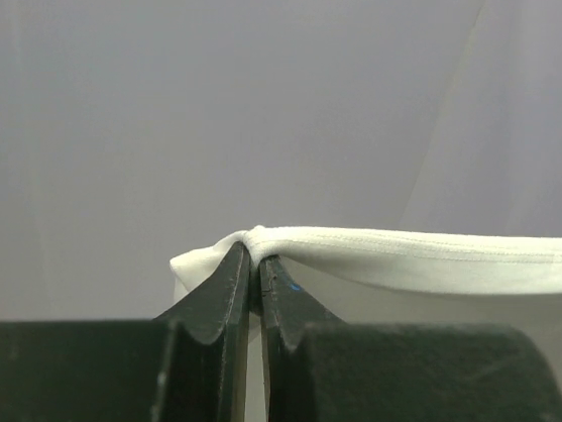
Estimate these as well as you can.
1. What is the distance between the camera and the spot at pixel x=556, y=35? Answer in a sentence.
The distance between the lens and the spot at pixel x=556, y=35 is 717 mm.
2. What is the distance between the camera and the spot at pixel x=122, y=70? Answer in a sentence.
The distance between the lens and the spot at pixel x=122, y=70 is 564 mm.
3. What is the distance between the camera and the spot at pixel x=5, y=74? Answer in a sentence.
The distance between the lens and the spot at pixel x=5, y=74 is 496 mm.
4. What is the distance between the camera and the spot at pixel x=544, y=103? Answer in a sentence.
The distance between the lens and the spot at pixel x=544, y=103 is 743 mm.
5. What is the distance between the camera and the spot at pixel x=374, y=111? Answer in a sentence.
The distance between the lens and the spot at pixel x=374, y=111 is 831 mm.
6. What is the distance between the camera and the spot at pixel x=560, y=183? Answer in a sentence.
The distance between the lens and the spot at pixel x=560, y=183 is 733 mm.
